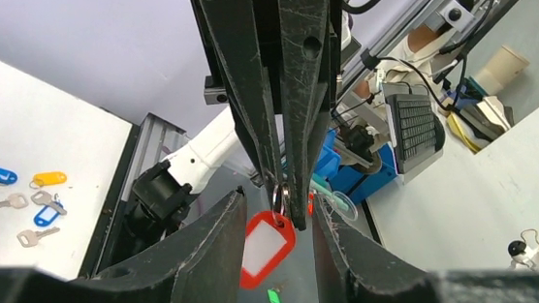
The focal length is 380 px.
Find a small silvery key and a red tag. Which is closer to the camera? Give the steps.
Small silvery key: pixel (43, 198), depth ≈ 55.8 cm
Red tag: pixel (269, 238), depth ≈ 16.5 cm
Compare the depths: 16.5 < 55.8
Closer: red tag
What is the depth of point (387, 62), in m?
0.812
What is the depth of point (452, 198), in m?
2.507
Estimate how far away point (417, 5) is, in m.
0.708
